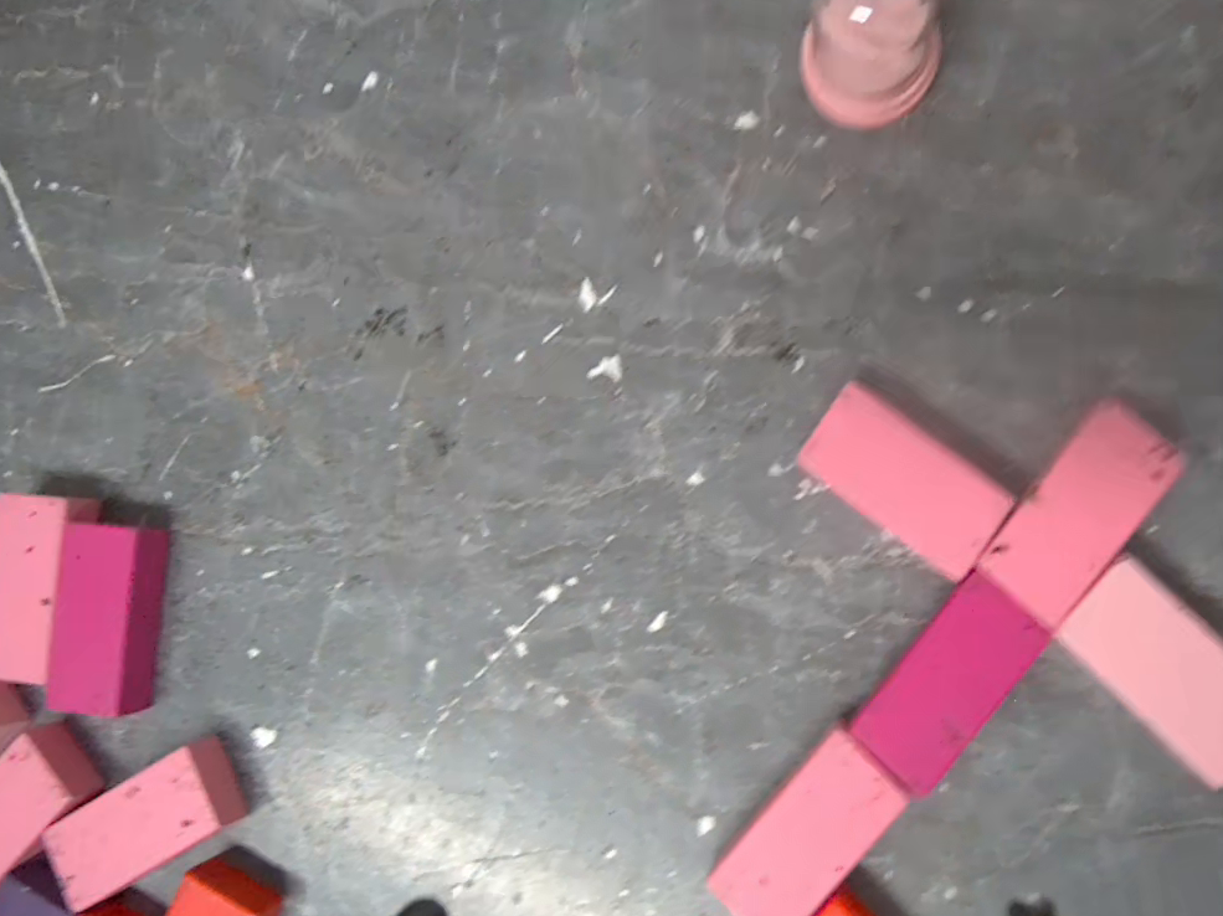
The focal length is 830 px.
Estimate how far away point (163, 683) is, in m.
0.29
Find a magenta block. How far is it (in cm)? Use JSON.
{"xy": [114, 561], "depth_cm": 28.2}
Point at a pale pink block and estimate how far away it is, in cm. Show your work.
Location: (1166, 664)
Opposite edges: (1134, 712), (1212, 631)
Size in the image = √((1212 - 1134)² + (712 - 631)²) = 112 px
True size ≈ 3.0 cm
Distance from the camera = focal length × true size / size in the image = 830 × 3.0 / 112 = 22.2 cm
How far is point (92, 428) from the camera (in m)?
0.30
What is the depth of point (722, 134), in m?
0.27
